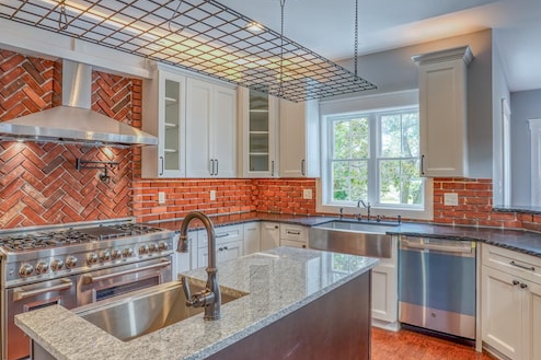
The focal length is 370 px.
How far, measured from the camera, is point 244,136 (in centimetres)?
424

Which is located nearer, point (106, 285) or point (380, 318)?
point (106, 285)

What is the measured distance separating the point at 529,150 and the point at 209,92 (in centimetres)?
473

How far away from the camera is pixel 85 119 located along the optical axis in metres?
2.91

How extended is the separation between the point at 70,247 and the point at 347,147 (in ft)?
9.76

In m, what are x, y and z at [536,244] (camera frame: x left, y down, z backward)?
(-1.82, 0.44, -2.55)

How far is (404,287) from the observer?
3173mm

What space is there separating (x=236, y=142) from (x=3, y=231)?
233 cm

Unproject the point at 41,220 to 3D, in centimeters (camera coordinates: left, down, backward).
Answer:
(183, 32, -296)

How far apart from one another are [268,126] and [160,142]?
1344 mm

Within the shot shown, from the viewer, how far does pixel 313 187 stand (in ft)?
14.4

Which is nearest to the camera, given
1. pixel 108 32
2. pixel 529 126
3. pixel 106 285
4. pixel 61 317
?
pixel 61 317

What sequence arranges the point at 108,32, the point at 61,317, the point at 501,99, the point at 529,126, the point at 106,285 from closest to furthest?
the point at 61,317, the point at 106,285, the point at 108,32, the point at 501,99, the point at 529,126

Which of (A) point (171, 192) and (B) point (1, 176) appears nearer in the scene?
(B) point (1, 176)

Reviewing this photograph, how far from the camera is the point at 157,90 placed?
3.47 m

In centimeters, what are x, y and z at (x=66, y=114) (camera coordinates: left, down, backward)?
(158, -51, -284)

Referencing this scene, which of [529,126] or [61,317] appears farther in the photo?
[529,126]

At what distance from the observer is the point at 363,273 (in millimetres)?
1968

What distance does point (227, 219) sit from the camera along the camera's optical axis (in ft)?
13.4

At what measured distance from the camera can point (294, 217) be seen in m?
4.27

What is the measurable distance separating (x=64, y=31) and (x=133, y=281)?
1858 millimetres

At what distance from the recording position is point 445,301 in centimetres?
299

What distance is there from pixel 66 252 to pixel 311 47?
2.87 meters
